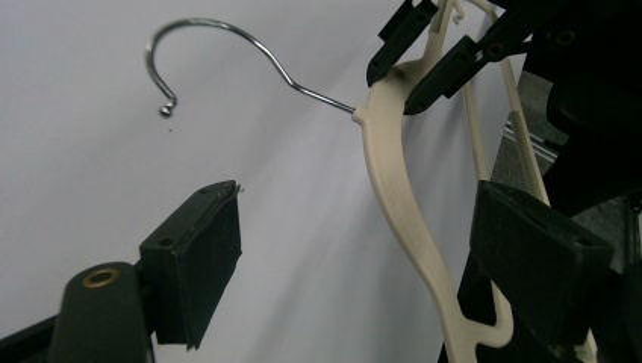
closer one (pixel (108,221), the hook @ (223,26)): pixel (108,221)
farther object (pixel (35,79) | pixel (358,339)): pixel (35,79)
depth order pixel (262,115) vs pixel (14,259) - farther: pixel (262,115)
